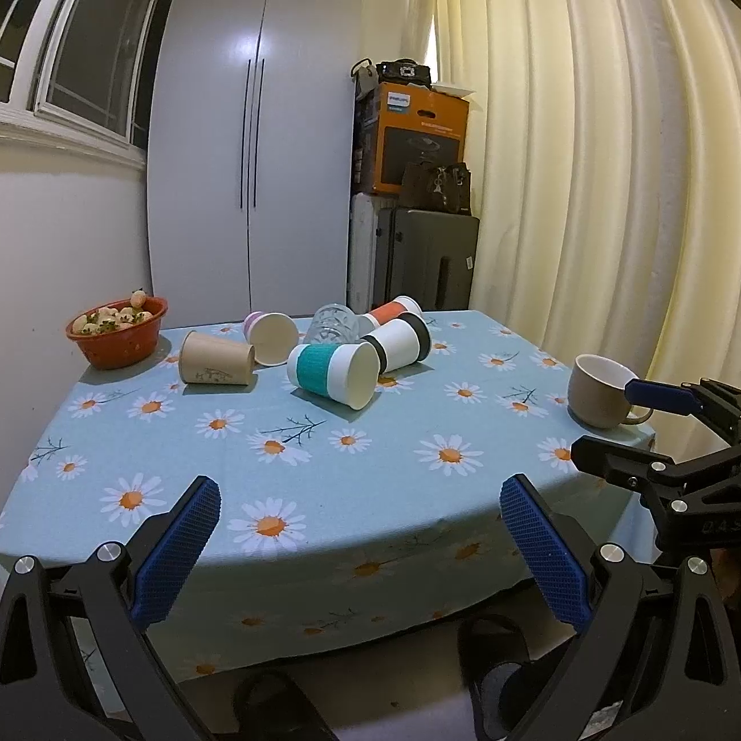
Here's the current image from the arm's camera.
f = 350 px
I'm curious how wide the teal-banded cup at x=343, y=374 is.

62 mm

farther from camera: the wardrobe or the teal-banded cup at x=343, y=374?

The wardrobe

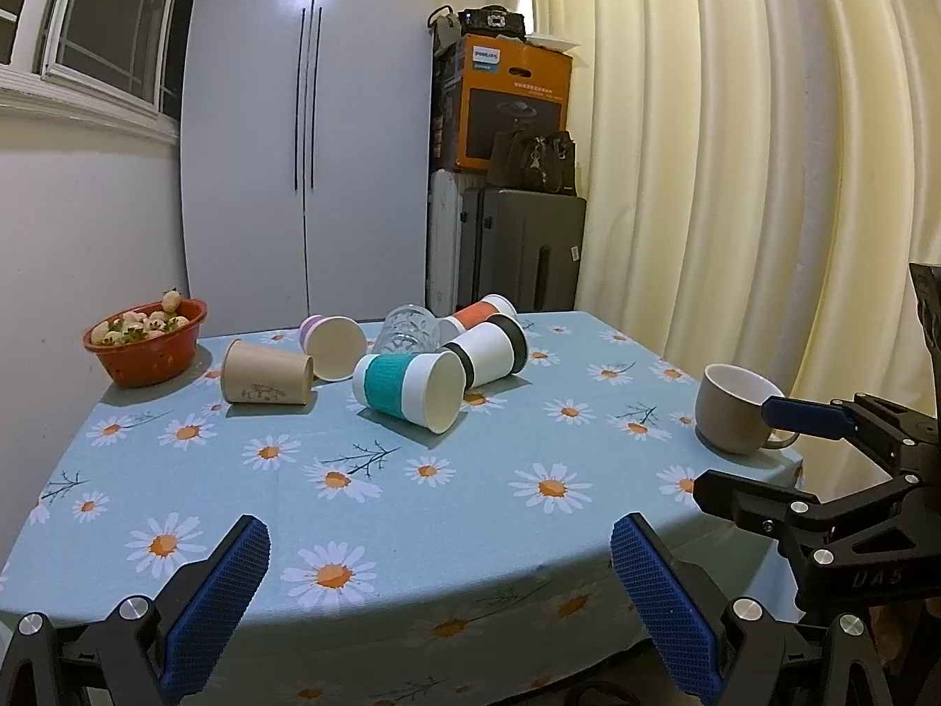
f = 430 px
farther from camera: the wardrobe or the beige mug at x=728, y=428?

The wardrobe

